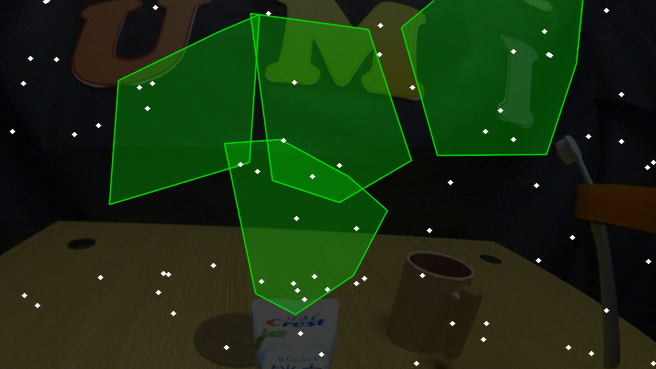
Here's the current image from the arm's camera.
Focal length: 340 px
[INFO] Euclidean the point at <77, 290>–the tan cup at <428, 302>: 39.6 cm
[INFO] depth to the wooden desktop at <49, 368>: 16.1 cm
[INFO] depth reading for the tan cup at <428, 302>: 27.2 cm
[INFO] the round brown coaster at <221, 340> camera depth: 26.0 cm
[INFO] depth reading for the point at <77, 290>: 29.8 cm
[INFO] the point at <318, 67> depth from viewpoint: 63.9 cm
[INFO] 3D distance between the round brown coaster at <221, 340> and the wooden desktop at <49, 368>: 16.8 cm
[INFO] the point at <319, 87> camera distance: 64.4 cm
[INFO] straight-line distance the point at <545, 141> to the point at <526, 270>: 42.5 cm
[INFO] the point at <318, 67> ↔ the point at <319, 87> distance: 5.1 cm
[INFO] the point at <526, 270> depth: 61.0 cm
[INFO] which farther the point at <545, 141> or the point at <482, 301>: The point at <545, 141>
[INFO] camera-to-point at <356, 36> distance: 64.8 cm
